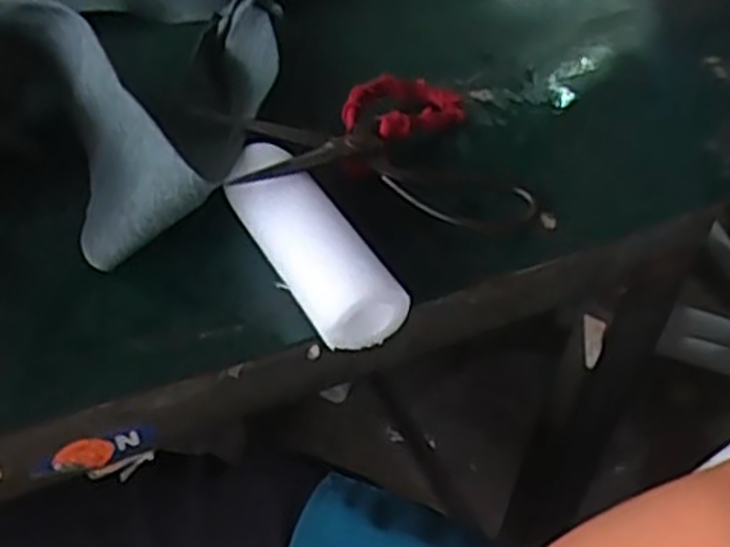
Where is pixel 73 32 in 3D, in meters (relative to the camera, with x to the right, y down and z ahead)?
(-0.167, -0.138, 0.487)

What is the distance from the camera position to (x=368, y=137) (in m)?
0.503

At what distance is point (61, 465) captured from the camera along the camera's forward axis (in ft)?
1.408

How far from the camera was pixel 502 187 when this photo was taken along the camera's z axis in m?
0.519

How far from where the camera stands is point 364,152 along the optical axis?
49.0 cm

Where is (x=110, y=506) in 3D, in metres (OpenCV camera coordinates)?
(-0.164, 0.150, 0.548)

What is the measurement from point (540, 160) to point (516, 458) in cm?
80.3

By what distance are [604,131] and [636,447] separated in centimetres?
67.8

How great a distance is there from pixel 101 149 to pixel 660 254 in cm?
35.1

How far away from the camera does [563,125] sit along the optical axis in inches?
23.34

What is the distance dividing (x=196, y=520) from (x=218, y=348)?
0.142m

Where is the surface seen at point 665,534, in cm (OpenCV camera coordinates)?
(11.8, 10.3, 33.5)

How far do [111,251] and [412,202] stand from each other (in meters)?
0.166

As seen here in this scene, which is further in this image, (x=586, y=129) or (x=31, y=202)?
(x=586, y=129)

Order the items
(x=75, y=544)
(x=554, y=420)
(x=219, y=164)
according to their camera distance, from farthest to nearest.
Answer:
(x=554, y=420) > (x=75, y=544) > (x=219, y=164)

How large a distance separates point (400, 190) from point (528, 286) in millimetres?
93

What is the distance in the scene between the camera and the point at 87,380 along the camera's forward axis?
1.327 feet

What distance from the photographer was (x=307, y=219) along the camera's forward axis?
42.6 centimetres

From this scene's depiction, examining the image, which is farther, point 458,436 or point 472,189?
point 458,436

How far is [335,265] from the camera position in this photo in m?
0.402

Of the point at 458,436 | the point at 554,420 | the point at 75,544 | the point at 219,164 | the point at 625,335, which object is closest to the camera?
the point at 219,164

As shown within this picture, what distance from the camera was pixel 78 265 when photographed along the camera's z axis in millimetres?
451

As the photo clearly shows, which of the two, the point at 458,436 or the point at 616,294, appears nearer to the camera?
the point at 616,294
